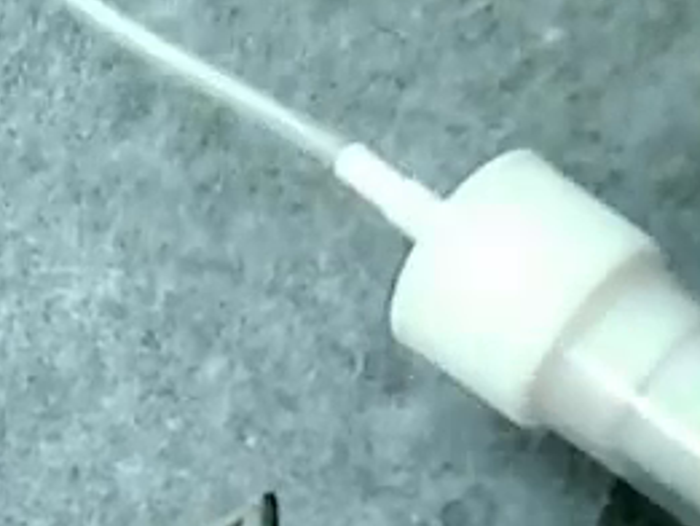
* **sensor-to-surface at (685, 132) distance:** 12.9 cm
* **camera-to-surface at (360, 178) distance:** 14.3 cm
* **sensor-to-surface at (1, 30) distance:** 17.8 cm
* **the surface at (14, 503) depth:** 16.8 cm
* **the surface at (288, 234) range from camera:** 15.2 cm
* **the surface at (154, 14) camera distance:** 16.4 cm
* **the surface at (358, 360) camera range:** 14.6 cm
